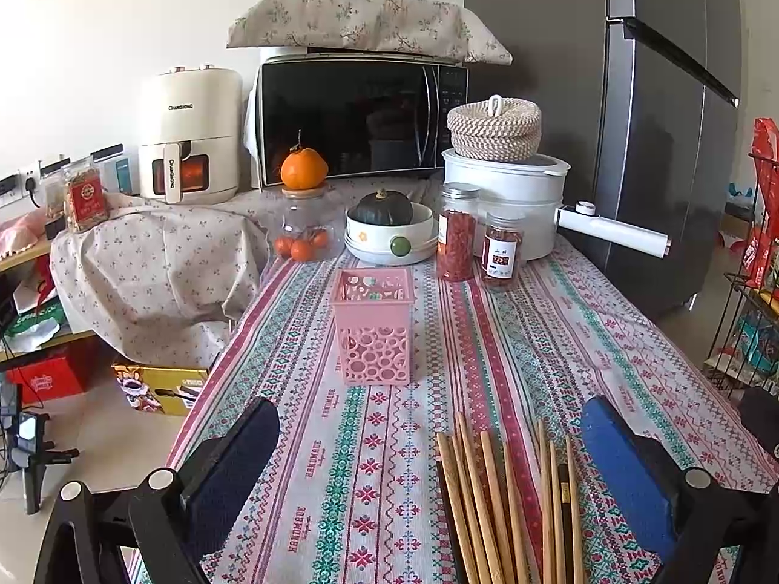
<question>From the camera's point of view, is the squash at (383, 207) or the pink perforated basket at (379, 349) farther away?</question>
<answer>squash</answer>
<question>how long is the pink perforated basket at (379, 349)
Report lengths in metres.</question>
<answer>0.124</answer>
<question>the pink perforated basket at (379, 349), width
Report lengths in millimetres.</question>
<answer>72</answer>
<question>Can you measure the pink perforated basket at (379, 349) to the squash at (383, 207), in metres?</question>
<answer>0.337</answer>
